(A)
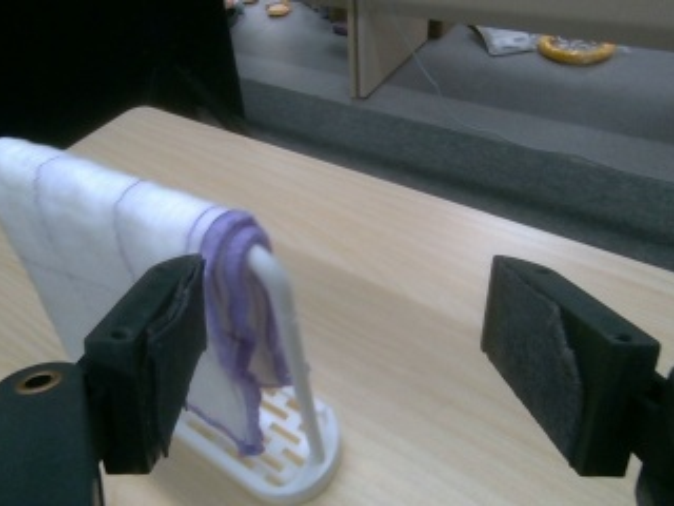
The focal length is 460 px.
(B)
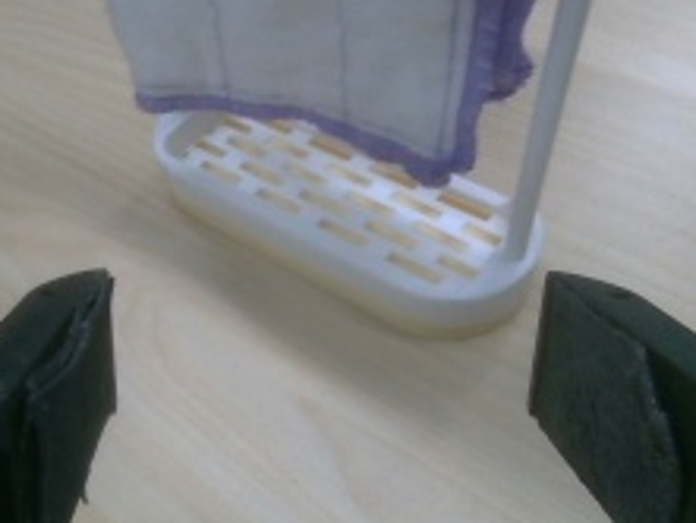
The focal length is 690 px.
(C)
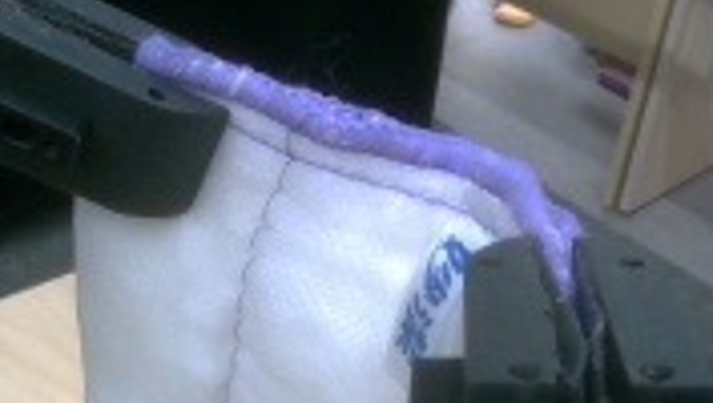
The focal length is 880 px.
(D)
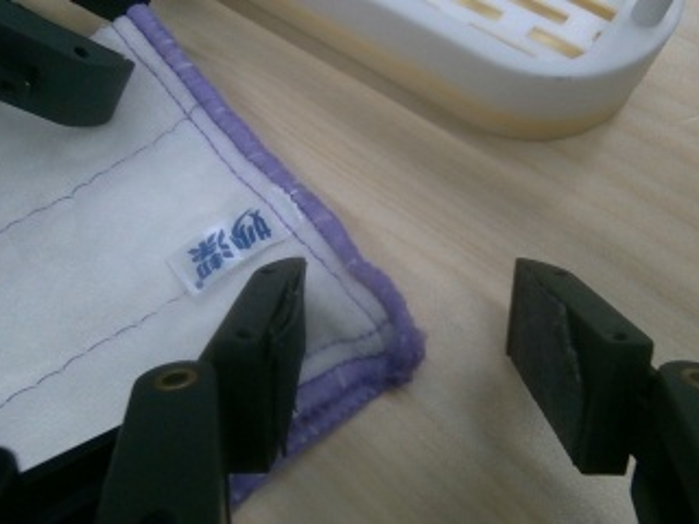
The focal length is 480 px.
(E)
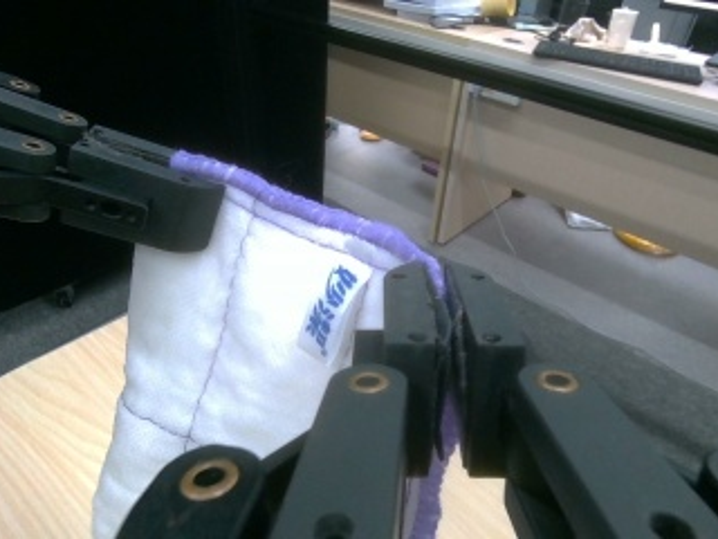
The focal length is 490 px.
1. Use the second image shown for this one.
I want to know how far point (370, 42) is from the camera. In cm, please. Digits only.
18.3
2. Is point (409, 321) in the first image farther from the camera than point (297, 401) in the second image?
Yep.
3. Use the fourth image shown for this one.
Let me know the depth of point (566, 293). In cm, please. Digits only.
7.9
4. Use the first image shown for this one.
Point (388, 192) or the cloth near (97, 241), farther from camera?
point (388, 192)
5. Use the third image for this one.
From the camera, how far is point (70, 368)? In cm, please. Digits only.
53.5
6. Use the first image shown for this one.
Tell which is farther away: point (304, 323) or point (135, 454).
point (304, 323)
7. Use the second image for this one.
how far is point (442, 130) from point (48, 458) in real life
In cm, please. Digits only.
14.4
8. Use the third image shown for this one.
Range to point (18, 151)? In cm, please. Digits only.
14.2
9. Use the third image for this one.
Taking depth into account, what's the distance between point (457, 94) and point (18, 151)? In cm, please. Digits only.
210.8
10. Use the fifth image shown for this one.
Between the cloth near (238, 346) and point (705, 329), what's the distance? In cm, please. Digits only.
183.0
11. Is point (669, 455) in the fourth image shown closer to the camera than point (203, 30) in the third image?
Yep.
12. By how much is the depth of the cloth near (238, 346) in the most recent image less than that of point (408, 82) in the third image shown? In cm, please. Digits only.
136.9
